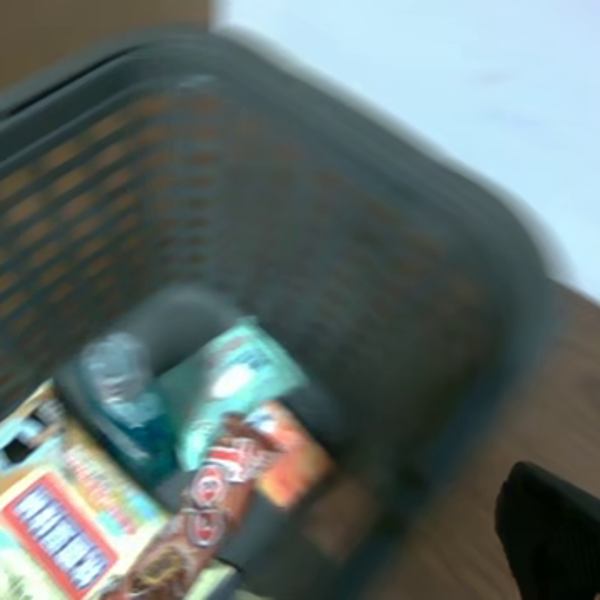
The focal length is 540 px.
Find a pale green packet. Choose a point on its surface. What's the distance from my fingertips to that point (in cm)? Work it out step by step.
Where the fingertips would meet: pixel (231, 491), depth ~ 9.5 cm
Pale green packet: pixel (242, 372), depth ~ 46.5 cm
Forward = object depth - fingertip depth = 46.5 - 9.5 = 37.0 cm
Right of the fingertips ~ 0.5 cm
Down from the fingertips ~ 2.8 cm
Straight-line distance = sqrt(forward**2 + right**2 + down**2) = sqrt(37.0**2 + 0.5**2 + 2.8**2) = 37.1 cm
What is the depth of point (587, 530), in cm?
7.1
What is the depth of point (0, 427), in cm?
42.4
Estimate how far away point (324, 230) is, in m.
0.38
